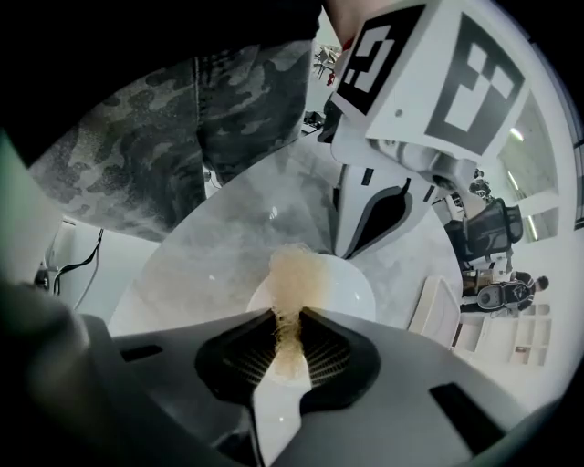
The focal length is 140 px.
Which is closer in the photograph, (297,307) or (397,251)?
(297,307)

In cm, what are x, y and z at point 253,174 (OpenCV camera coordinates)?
(-5.0, -7.7, 16.4)

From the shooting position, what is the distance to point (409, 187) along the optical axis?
0.275ft

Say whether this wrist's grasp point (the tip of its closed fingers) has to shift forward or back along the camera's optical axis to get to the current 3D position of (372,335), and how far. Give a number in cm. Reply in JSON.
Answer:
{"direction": "back", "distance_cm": 5.4}

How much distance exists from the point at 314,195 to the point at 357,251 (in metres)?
0.09

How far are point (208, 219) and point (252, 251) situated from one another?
0.200 ft

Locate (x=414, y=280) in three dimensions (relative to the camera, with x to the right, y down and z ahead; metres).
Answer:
(0.219, 0.081, 0.193)

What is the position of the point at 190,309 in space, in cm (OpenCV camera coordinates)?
(-10.6, 7.7, 11.4)

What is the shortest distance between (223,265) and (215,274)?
0.038ft

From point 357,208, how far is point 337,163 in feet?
0.46

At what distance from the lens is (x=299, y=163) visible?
185 mm

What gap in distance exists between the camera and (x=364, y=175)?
84 mm

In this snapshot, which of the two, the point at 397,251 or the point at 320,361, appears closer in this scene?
the point at 320,361

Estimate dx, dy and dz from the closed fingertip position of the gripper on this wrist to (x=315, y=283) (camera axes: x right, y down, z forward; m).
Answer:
(0.029, -0.008, 0.020)

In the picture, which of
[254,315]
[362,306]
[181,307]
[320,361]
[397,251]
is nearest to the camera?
[320,361]

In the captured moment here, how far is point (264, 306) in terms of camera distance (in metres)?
0.13

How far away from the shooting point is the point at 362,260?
0.568 feet

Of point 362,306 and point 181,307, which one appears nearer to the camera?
point 181,307

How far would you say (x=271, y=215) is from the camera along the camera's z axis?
0.16 metres

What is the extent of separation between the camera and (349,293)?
0.15 meters

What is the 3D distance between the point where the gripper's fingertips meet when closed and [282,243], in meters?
0.06

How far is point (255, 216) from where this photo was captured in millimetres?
152

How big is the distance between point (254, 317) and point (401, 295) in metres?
0.23

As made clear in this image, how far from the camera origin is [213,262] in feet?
0.43

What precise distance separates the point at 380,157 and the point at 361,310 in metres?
0.17

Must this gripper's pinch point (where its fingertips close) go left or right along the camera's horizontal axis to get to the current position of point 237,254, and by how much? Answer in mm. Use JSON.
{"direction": "left", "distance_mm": 50}

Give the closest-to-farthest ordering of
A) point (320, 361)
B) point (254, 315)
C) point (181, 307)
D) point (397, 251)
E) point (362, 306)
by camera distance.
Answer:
point (320, 361) → point (254, 315) → point (181, 307) → point (362, 306) → point (397, 251)
